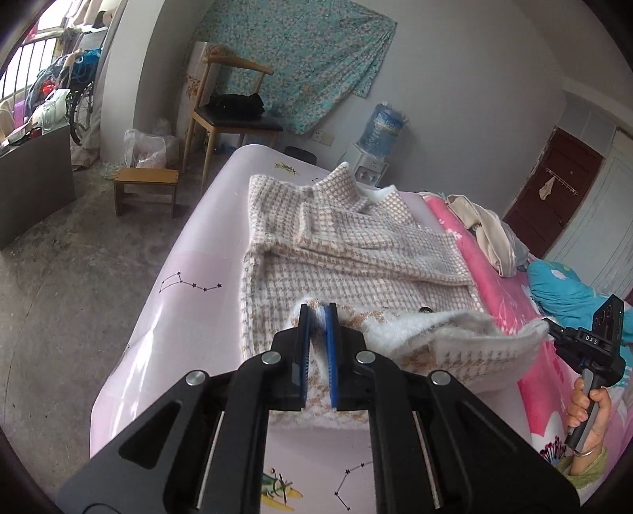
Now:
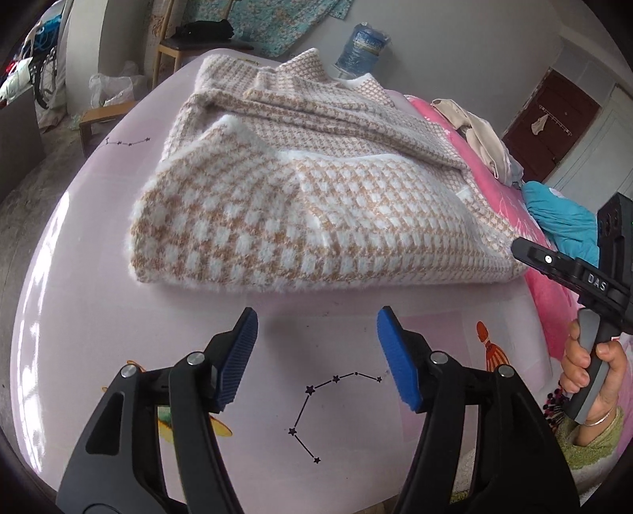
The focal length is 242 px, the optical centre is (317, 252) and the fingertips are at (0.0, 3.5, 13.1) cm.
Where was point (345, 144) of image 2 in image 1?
[374, 288]
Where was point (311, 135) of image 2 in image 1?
[349, 281]
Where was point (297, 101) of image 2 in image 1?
[338, 251]
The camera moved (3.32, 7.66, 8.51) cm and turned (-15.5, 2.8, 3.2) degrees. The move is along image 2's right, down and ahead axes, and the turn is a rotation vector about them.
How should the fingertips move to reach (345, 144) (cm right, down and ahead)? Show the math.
In image 1: (374, 288)
Lens distortion: too large to triangulate
Depth by eye: about 24.5 cm
Right of the camera: about 3.0 cm
Down from the camera: about -11.8 cm
Offset = (right, down, depth) - fingertips = (3.0, -11.8, 24.5) - (0.0, 3.5, 13.1) = (3.0, -15.3, 11.4) cm
Between the fingers? no
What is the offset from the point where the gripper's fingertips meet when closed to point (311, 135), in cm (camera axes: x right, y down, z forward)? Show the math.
In image 1: (349, 281)
Lens distortion: too large to triangulate
Depth by eye: about 23.2 cm
Right of the camera: about -0.6 cm
Down from the camera: about -12.2 cm
Offset = (right, down, depth) - fingertips = (-0.6, -12.2, 23.2) - (0.0, 3.5, 13.1) = (-0.6, -15.7, 10.1) cm
Between the fingers? no
